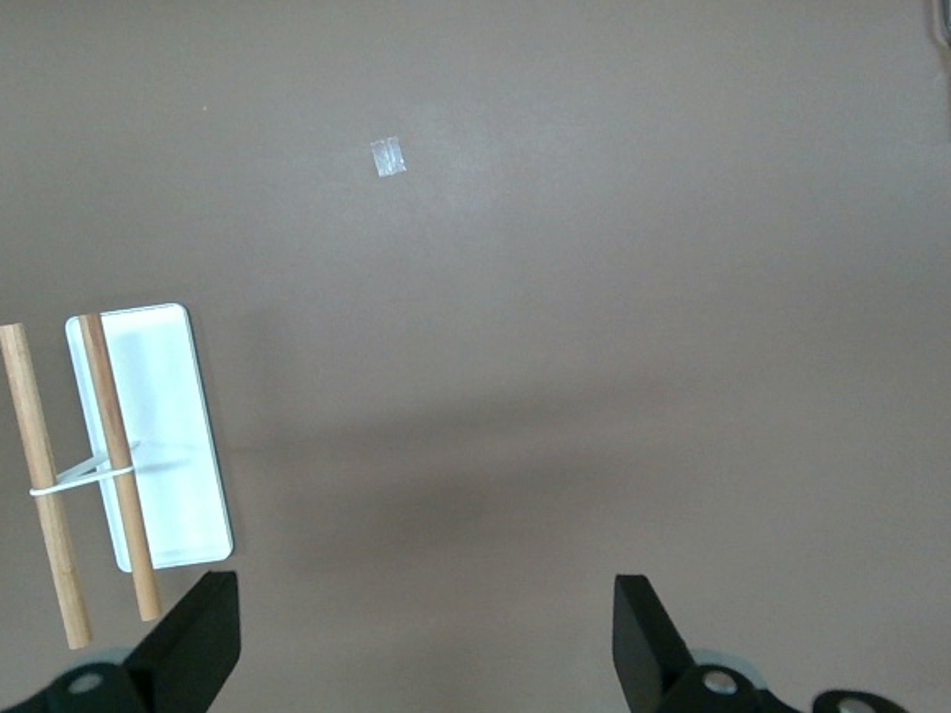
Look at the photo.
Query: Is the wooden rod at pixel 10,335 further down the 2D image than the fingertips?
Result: nope
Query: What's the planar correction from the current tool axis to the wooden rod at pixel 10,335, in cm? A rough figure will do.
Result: left by 30 / up by 5
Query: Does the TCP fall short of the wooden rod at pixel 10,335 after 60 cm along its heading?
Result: nope
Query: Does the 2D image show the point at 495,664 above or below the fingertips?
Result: below
